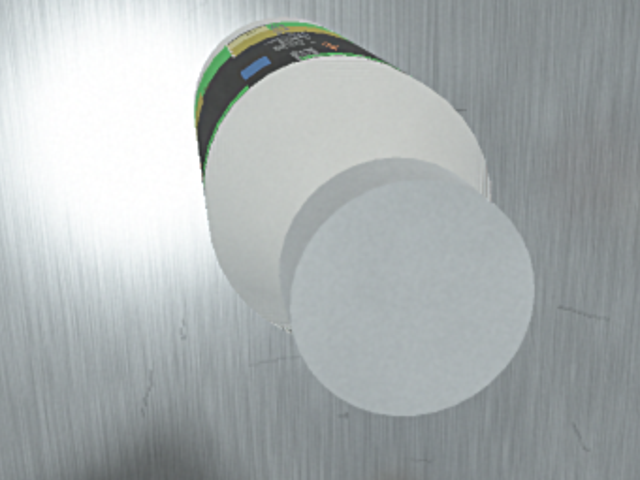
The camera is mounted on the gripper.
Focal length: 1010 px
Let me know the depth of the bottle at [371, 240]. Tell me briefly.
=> I'd say 118 mm.
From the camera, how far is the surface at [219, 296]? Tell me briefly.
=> Around 271 mm.
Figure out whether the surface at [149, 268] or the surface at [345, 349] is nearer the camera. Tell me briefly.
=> Looks like the surface at [345, 349].
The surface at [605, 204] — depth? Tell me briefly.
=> Approximately 278 mm.
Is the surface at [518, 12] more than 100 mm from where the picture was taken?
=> Yep
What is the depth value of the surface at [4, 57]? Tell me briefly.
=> Close to 249 mm.
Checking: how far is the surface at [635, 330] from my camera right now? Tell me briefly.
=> Depth: 290 mm.
